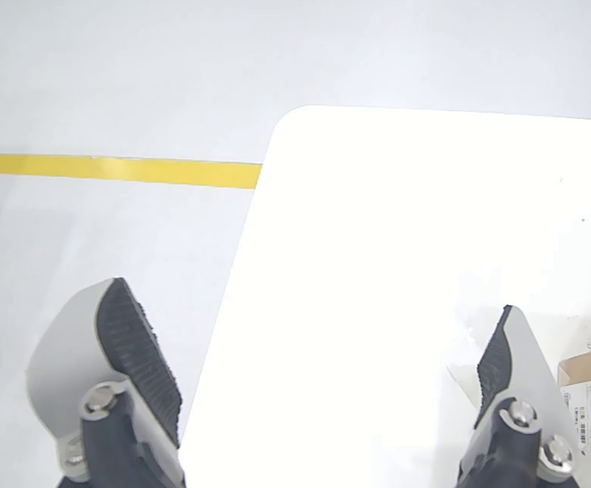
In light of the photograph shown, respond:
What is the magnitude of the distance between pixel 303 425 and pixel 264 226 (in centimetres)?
24.2

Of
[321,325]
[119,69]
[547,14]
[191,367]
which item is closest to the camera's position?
[321,325]

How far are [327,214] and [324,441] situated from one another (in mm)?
261

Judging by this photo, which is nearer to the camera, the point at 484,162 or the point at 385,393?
the point at 385,393

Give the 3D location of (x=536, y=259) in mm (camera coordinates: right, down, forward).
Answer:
(262, 15, 376)

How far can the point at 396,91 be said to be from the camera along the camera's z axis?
1316 mm

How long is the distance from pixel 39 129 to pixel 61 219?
0.513 m

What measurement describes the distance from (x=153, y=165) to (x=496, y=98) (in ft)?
4.009

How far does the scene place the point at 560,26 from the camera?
129.5 cm

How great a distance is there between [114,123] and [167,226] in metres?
0.570

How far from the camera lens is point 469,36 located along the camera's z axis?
1.355m

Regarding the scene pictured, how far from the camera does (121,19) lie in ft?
6.015

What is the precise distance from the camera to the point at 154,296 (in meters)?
1.171

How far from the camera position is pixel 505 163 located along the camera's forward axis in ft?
1.419

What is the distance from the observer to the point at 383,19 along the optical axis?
4.850ft

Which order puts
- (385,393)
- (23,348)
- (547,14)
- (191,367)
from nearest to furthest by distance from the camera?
(385,393) < (191,367) < (23,348) < (547,14)

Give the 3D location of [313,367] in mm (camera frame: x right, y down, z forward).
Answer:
(19, 132, 381)

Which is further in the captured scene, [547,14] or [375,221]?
[547,14]

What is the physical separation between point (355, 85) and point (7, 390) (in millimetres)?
1566

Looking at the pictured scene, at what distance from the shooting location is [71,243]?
1333 mm

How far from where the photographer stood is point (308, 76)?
1.430 metres

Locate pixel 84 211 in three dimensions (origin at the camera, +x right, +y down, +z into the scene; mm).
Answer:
(-770, -117, 1382)
